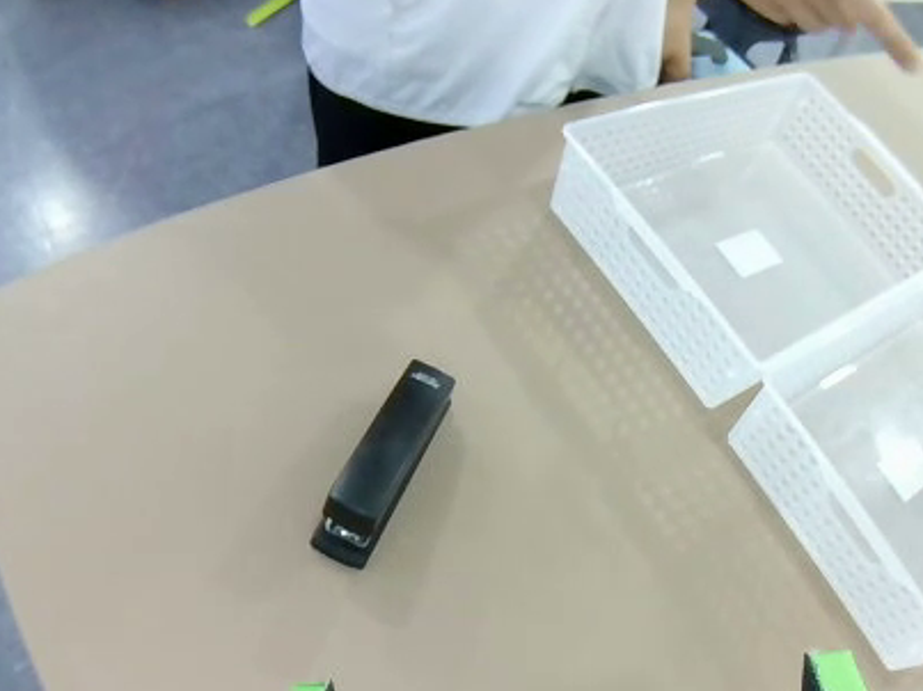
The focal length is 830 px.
depth of the stapler - 16.6 inches.
the stapler length - 4.7 inches.
the stapler width, estimated - 1.2 inches.
